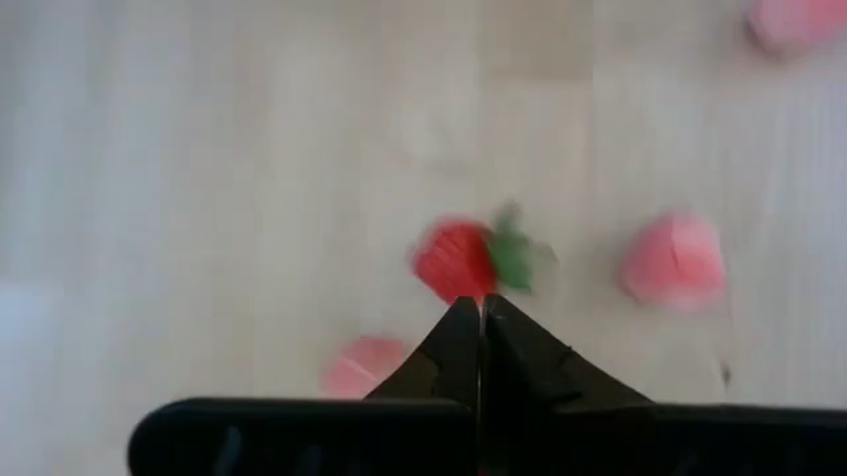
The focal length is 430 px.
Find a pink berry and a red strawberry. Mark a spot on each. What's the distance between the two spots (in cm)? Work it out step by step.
Pink berry: at (671, 273), depth ≈ 13.3 cm
Red strawberry: at (454, 269), depth ≈ 14.1 cm
Difference in the image plane ≈ 6.7 cm
Depth difference = 14.1 − 13.3 = 0.8 cm
Distance = √(difference in the image plane² + depth difference²) = √(6.7² + 0.8²) = 6.7 cm
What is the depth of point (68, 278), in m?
0.191
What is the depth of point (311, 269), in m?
0.175
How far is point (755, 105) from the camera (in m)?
0.161
